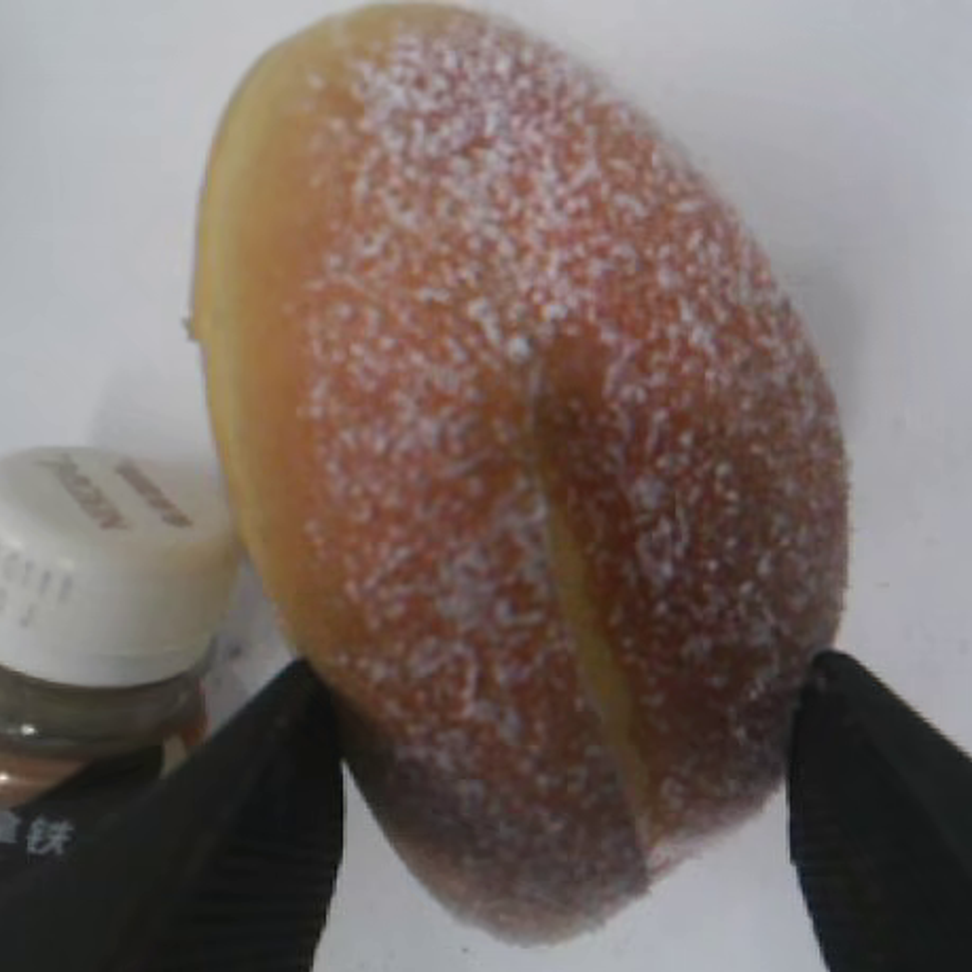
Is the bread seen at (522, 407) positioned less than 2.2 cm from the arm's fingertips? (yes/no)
no
